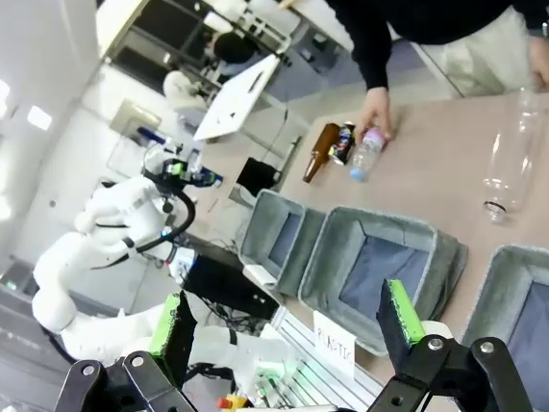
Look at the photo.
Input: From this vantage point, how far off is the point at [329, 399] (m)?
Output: 0.709 m
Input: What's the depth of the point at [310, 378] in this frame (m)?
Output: 0.810 m
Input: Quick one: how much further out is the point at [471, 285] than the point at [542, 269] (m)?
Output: 0.150 m
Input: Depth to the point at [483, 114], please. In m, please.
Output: 0.616 m
